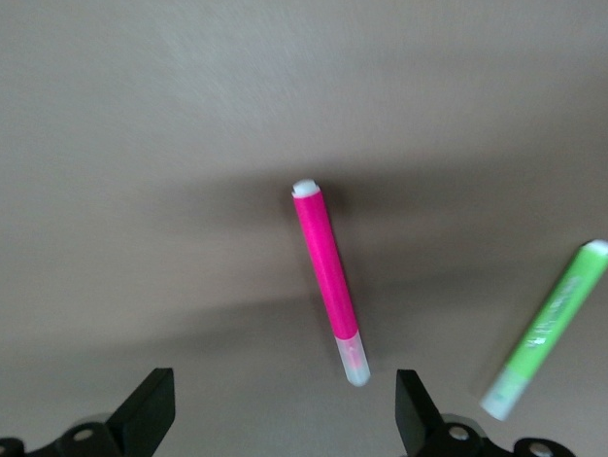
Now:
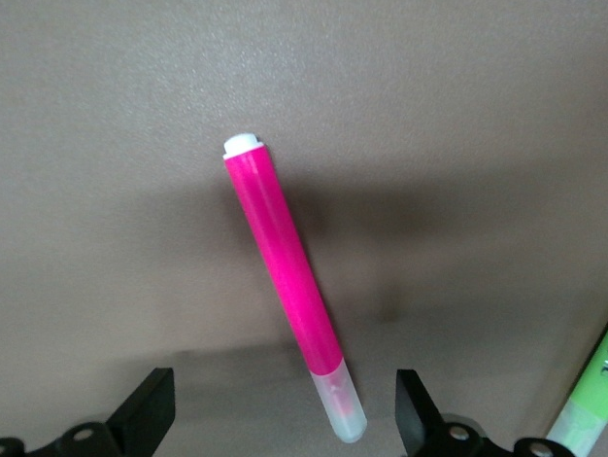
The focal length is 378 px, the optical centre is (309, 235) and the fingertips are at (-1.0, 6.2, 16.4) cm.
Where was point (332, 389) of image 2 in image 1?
[349, 349]
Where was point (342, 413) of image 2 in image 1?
[354, 366]
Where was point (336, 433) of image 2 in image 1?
[349, 379]
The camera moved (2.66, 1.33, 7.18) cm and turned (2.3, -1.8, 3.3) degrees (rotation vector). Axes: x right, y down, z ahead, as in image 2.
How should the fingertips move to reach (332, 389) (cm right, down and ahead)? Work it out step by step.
Same point in image 1: (349, 349)
Lens distortion: small
Without the rotation = (349, 349) rotated by (-2.3, 1.8, -3.3) degrees = (369, 363)
Parallax in x = 369 - 332 = 37 px
Pixels from centre = 369 - 309 = 60 px
Depth = (focal length * move right - pixels from centre * move ahead) / parallax = (378 * 2.66 - 60 * 7.18) / 37 = (1005.48 - 430.8) / 37 = 574.68 / 37 = 15.5 cm
Right of the camera = (x - centre x) * depth / focal length = (332 - 309) * 15.5 / 378 = 0.9 cm
Down from the camera = (y - centre y) * depth / focal length = (389 - 235) * 15.5 / 378 = 6.3 cm
From the fingertips = (right, down, depth) - fingertips = (0.9, 6.3, 15.5) - (-1.0, 6.2, 16.4) = (1.9, 0.1, -0.9) cm
Is that point where the fingertips would close? yes
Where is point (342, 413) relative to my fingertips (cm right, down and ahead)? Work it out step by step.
Same point in image 1: (354, 366)
Lens distortion: small
Without the rotation = (354, 366) rotated by (-2.3, 1.8, -3.3) degrees = (375, 381)
Parallax in x = 375 - 342 = 33 px
Pixels from centre = 375 - 309 = 66 px
Depth = (focal length * move right - pixels from centre * move ahead) / parallax = (378 * 2.66 - 66 * 7.18) / 33 = (1005.48 - 473.88) / 33 = 531.6 / 33 = 16.1 cm
Right of the camera = (x - centre x) * depth / focal length = (342 - 309) * 16.1 / 378 = 1.4 cm
Down from the camera = (y - centre y) * depth / focal length = (413 - 235) * 16.1 / 378 = 7.6 cm
From the fingertips = (right, down, depth) - fingertips = (1.4, 7.6, 16.1) - (-1.0, 6.2, 16.4) = (2.4, 1.4, -0.3) cm
Is that point where the fingertips would close? maybe
